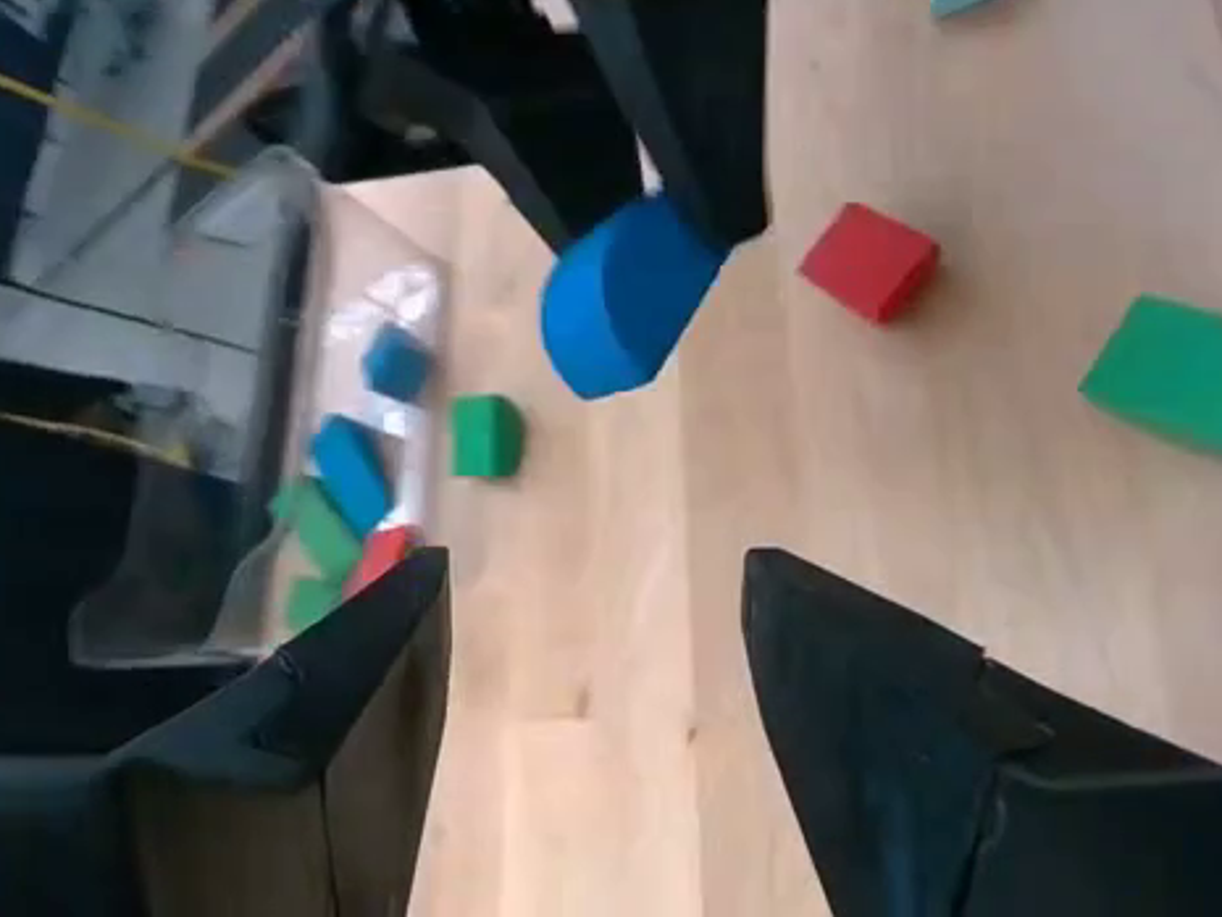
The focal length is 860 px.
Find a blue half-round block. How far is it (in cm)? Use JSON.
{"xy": [629, 282], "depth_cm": 14.8}
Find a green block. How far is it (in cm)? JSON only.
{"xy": [1189, 377], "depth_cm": 20.8}
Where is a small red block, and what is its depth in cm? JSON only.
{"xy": [868, 261], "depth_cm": 27.9}
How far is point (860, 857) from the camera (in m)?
0.077
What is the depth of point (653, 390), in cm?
35.6
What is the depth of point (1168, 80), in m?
0.250
